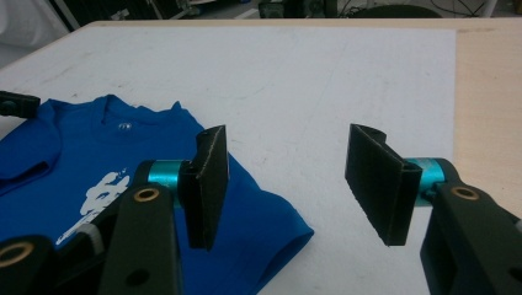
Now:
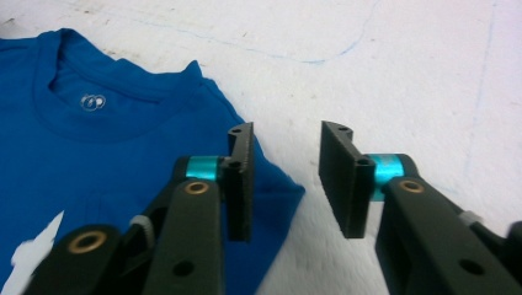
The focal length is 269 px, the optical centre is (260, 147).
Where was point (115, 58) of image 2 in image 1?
[136, 107]
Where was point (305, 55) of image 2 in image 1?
[237, 95]
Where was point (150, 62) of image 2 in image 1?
[156, 107]
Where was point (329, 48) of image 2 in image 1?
[250, 91]
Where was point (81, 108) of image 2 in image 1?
[118, 130]
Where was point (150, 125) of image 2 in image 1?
[154, 133]
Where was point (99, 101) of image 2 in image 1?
[128, 126]
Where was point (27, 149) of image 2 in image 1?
[90, 152]
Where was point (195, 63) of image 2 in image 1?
[178, 102]
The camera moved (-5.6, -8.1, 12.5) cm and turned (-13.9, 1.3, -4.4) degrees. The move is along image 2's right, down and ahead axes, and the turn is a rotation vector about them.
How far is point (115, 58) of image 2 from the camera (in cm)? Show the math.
Match in image 1: (136, 107)
Lens distortion: small
Without the rotation = (136, 107) rotated by (13.9, -1.3, 4.4) degrees = (125, 25)
Parallax in y = 25 − 58 = -33 px
Pixels from centre = 25 − 147 = -122 px
Depth = (focal length × move down − pixels from centre × move ahead) ÷ parallax = (269 × (-8.1) − (-122) × 12.5) ÷ (-33) = (-2178.9 − (-1525)) ÷ (-33) = -653.9 ÷ (-33) = 19.8 cm
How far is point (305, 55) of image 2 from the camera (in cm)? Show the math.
Match in image 1: (237, 95)
Lens distortion: small
Without the rotation = (237, 95) rotated by (13.9, -1.3, 4.4) degrees = (236, 20)
Parallax in x = 236 − 305 = -69 px
Pixels from centre = 236 − 260 = -24 px
Depth = (focal length × move right − pixels from centre × move ahead) ÷ parallax = (269 × (-5.6) − (-24) × 12.5) ÷ (-69) = (-1506.4 − (-300)) ÷ (-69) = -1206.4 ÷ (-69) = 17.5 cm
